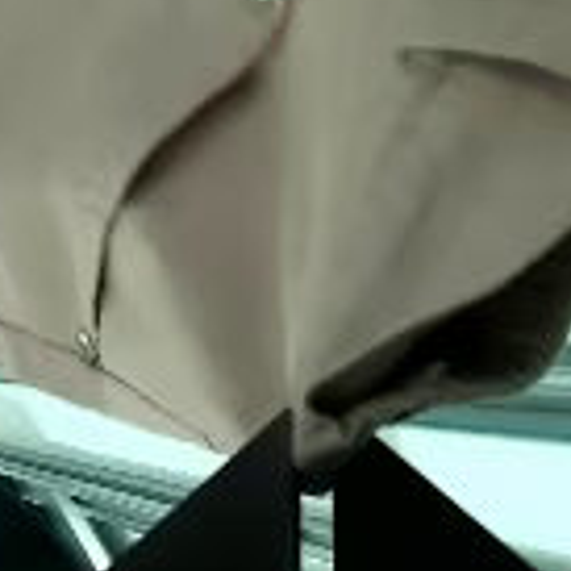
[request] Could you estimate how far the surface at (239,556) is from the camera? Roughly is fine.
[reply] 110 millimeters
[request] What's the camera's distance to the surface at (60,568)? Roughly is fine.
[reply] 684 millimeters
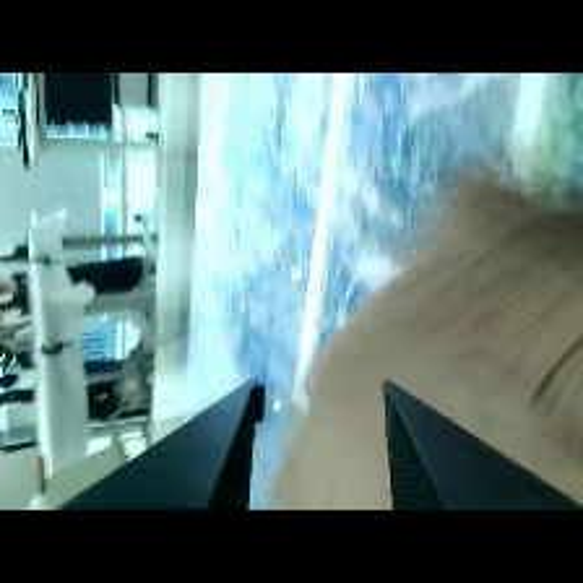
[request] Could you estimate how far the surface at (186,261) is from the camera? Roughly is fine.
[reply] 775 millimeters
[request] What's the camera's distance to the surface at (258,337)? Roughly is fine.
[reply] 591 millimeters
